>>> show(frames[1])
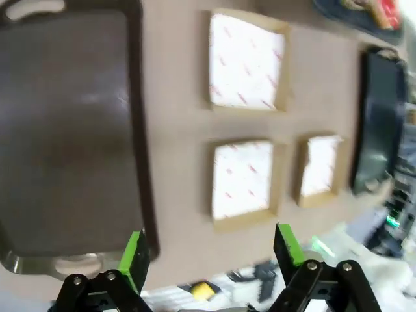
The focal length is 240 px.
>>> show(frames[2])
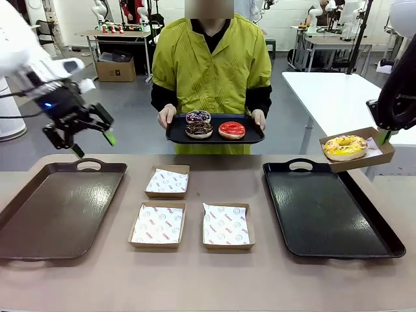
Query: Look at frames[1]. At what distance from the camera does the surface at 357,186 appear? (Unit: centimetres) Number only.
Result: 52.9
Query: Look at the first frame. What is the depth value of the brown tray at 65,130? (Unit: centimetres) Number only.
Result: 26.5
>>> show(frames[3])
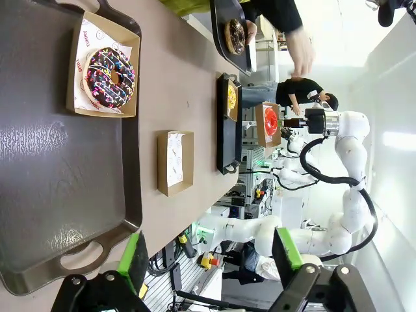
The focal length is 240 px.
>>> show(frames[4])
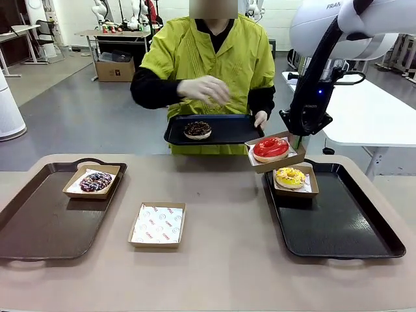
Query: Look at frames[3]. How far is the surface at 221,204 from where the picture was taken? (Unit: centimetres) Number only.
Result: 277.7
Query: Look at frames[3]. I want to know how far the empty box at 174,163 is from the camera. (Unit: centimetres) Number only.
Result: 57.9
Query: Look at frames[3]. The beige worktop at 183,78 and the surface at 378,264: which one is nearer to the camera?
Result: beige worktop at 183,78
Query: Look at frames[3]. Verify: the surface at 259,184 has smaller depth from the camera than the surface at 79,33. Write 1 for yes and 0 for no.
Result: 0
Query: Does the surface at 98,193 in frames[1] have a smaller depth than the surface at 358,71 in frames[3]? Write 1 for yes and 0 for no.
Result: 1
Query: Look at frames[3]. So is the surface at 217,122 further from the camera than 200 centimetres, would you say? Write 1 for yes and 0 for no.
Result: 0
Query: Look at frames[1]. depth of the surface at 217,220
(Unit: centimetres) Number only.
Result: 39.5
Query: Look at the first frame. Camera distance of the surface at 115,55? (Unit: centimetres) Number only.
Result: 26.1
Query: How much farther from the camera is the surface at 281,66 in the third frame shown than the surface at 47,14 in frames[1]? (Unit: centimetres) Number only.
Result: 389.6
